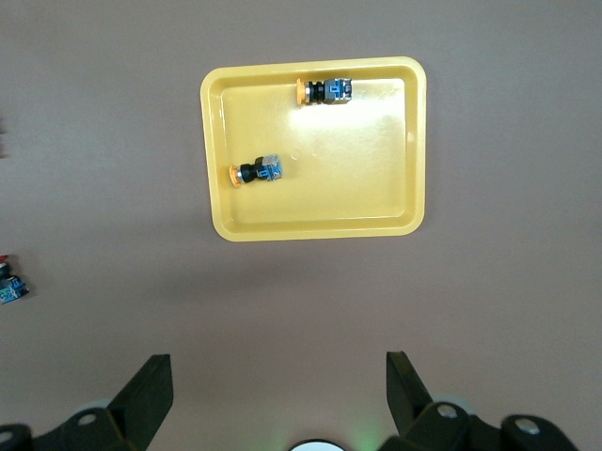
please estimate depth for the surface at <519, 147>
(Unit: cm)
approximately 55.7 cm
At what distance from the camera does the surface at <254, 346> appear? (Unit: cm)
approximately 65.1 cm
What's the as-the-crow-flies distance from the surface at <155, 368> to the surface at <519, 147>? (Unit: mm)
approximately 601 mm
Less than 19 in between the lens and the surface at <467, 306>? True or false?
false
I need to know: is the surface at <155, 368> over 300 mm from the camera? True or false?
false
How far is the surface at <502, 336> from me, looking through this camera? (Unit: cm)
approximately 62.4 cm
